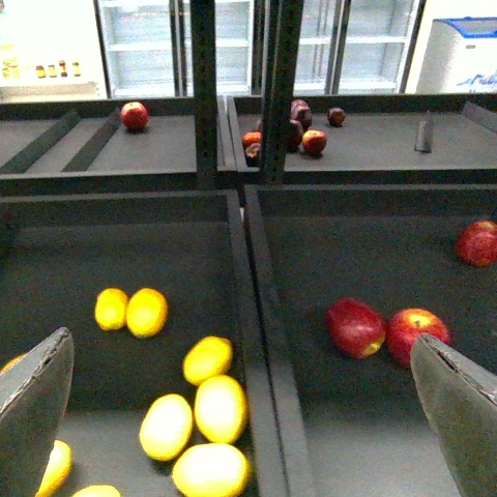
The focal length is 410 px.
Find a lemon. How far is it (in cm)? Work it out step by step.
Pixel: (165, 425)
Edge pixels: (151, 457), (183, 398)
Size in the image = sqrt((183 - 151)**2 + (457 - 398)**2) = 67 px
Physical size ~ 7.9 cm
Distance = focal length * physical size / size in the image = 410 * 7.9 / 67 = 48.3 cm
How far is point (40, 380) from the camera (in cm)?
8.2
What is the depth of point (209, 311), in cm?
72.7
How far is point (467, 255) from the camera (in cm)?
80.5
